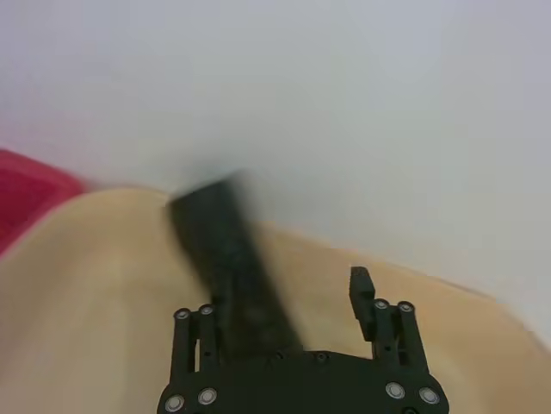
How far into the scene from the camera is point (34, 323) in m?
0.197

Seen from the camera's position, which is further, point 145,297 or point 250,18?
point 145,297

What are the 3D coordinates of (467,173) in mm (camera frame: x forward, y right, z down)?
(186, 105, -18)

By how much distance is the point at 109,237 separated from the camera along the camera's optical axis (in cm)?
23.7

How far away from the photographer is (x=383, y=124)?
0.580 feet

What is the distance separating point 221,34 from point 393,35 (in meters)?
0.080

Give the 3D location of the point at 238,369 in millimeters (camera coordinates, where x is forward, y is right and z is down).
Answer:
(106, -12, 51)

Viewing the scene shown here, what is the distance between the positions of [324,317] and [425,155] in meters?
0.140

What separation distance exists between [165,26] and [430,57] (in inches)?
5.03

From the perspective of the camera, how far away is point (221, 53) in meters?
0.170

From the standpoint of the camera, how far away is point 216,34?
0.539 feet

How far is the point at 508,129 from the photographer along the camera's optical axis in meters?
0.167

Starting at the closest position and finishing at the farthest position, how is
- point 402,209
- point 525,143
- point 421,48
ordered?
point 421,48
point 525,143
point 402,209

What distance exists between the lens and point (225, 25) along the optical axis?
0.527ft

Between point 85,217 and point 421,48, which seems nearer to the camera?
point 421,48

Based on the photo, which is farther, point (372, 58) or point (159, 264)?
point (159, 264)

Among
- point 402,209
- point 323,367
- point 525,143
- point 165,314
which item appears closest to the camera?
point 323,367

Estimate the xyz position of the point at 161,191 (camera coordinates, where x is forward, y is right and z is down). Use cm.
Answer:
(24.1, -8.2, -1.1)

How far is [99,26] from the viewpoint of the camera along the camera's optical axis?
173 millimetres

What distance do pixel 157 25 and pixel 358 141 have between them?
0.119m

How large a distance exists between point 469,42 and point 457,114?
0.109ft

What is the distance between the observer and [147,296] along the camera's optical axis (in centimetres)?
24.8

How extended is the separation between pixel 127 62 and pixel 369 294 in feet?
0.571
